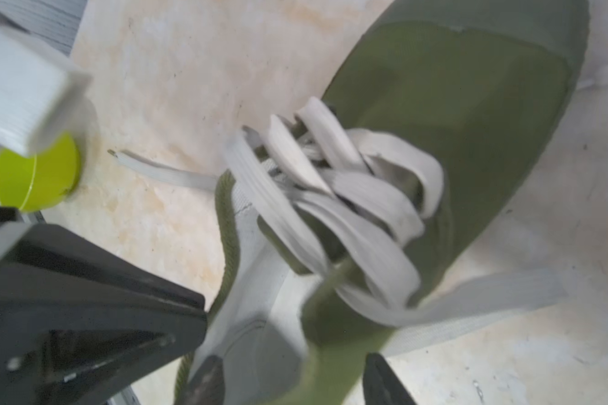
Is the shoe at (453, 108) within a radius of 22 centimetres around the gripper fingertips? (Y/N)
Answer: Y
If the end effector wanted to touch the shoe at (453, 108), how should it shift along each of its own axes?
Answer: 5.7 centimetres right, then 6.0 centimetres up, then 5.1 centimetres forward
